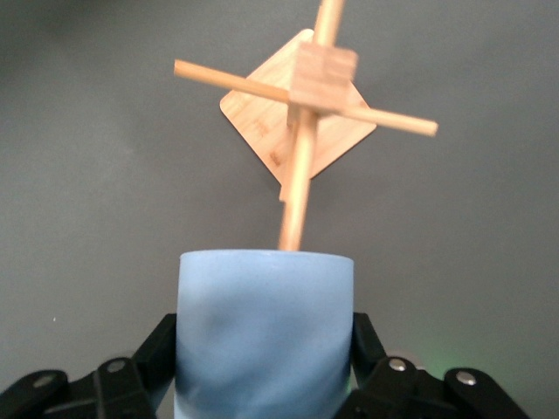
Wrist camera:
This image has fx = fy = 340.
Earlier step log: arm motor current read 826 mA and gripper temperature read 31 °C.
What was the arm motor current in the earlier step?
The arm motor current was 826 mA.
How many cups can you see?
There is one cup.
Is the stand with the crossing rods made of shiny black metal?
No, the stand looks like it is made of light-coloured wood.
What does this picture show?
A black gripper is around a light blue cup, with a light wooden stand made of crossing rods and a square base beyond it on a plain grey surface.
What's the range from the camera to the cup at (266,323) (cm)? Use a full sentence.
The camera depth at the cup at (266,323) is 11.4 centimeters.
